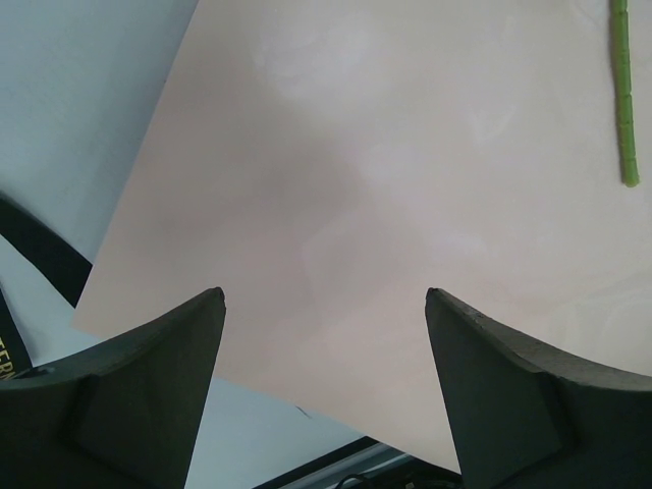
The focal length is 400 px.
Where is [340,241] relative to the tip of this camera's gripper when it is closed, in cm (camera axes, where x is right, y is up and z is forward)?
(0.9, 2.2, 7.6)

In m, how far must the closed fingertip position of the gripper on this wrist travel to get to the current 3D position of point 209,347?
0.044

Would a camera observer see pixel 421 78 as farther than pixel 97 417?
Yes

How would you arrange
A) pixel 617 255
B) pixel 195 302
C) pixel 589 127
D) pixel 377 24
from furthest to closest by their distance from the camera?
pixel 617 255
pixel 589 127
pixel 377 24
pixel 195 302

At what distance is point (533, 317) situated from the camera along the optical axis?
0.849 feet

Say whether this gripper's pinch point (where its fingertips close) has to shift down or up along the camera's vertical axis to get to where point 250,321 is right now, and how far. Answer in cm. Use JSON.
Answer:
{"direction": "down", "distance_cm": 2.7}

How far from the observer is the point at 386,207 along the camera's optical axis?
216mm

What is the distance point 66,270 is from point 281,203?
0.131m

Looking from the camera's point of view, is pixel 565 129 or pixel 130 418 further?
pixel 565 129

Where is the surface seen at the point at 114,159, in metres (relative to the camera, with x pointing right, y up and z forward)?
(-0.107, 0.046, 0.198)

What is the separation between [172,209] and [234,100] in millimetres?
67

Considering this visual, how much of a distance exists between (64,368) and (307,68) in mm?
155

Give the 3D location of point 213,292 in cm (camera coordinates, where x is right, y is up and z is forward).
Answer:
(-4.0, -1.5, 13.8)

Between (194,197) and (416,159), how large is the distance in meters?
0.117

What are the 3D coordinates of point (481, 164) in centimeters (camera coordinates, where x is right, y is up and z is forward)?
(8.0, 4.5, 20.7)

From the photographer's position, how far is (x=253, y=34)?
17.4 cm

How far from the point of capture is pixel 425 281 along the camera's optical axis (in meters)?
0.241

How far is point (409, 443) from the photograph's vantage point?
31.5 cm

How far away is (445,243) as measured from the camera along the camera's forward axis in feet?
0.752

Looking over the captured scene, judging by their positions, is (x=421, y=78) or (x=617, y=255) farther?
(x=617, y=255)

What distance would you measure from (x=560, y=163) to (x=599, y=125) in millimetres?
24

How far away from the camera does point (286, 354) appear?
0.264m

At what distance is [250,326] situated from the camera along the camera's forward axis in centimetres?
25.2

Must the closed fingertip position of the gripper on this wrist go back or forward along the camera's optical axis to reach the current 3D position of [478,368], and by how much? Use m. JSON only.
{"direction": "back", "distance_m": 0.052}

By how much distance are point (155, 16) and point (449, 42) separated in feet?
0.424

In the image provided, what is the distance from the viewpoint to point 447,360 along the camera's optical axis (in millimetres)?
123

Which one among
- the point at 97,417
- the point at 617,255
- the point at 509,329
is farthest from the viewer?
the point at 617,255
